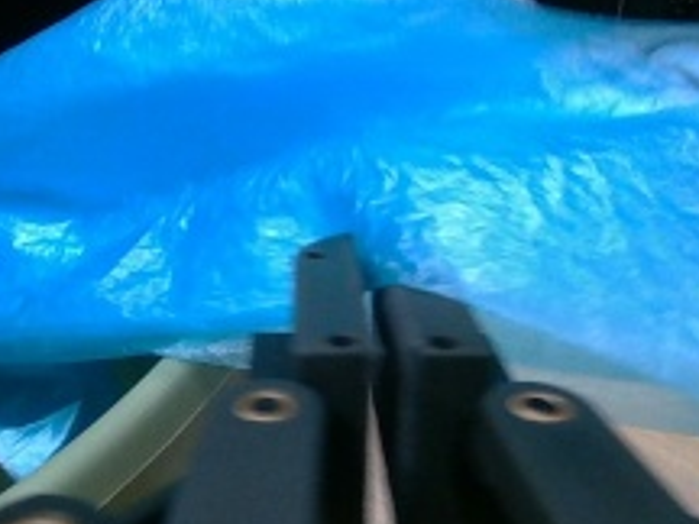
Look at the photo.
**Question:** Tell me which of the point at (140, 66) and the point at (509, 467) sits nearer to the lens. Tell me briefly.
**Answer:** the point at (509, 467)

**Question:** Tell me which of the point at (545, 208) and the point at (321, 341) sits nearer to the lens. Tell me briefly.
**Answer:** the point at (321, 341)

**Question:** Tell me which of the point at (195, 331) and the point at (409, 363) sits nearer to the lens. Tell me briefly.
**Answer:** the point at (409, 363)

